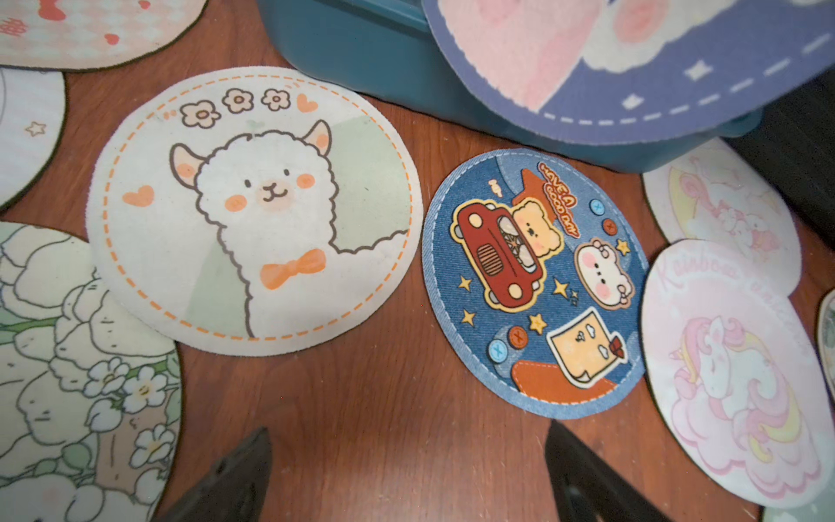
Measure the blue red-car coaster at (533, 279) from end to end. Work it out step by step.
True size ≈ 17.7 cm
Edges: (529, 410), (539, 153)
Apparent size = √((539 − 529)² + (410 − 153)²) = 257 px
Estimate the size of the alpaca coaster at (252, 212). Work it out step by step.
True size ≈ 17.3 cm
Edges: (226, 69), (280, 353)
Apparent size = √((280 − 226)² + (353 − 69)²) = 289 px
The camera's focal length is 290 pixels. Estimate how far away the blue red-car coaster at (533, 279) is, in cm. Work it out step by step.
Distance from the camera = focal length × true size ÷ apparent size = 290 × 17.7 ÷ 257 = 20.0 cm
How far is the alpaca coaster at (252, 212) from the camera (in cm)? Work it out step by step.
Distance from the camera = focal length × true size ÷ apparent size = 290 × 17.3 ÷ 289 = 17.4 cm
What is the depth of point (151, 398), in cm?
13.2
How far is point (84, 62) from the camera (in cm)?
16.7
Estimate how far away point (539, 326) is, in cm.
18.9
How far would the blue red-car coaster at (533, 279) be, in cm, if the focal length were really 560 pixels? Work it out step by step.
Distance from the camera = focal length × true size ÷ apparent size = 560 × 17.7 ÷ 257 = 38.6 cm
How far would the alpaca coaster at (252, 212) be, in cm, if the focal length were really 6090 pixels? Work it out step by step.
Distance from the camera = focal length × true size ÷ apparent size = 6090 × 17.3 ÷ 289 = 364.6 cm
